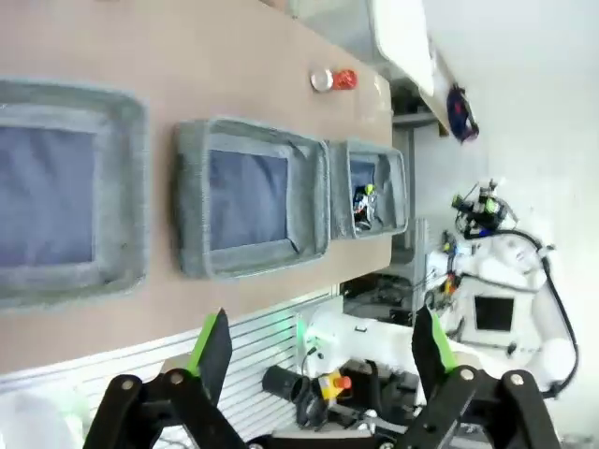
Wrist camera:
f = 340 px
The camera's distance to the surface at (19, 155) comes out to 27.7 centimeters.
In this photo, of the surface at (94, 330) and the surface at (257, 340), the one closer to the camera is the surface at (94, 330).
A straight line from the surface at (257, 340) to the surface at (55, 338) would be 54.7 centimeters long.
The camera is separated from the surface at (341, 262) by 82.5 centimeters.
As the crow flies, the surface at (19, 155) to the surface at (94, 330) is 23.9 centimeters.
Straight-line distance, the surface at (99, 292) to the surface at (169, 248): 15.0 centimeters.
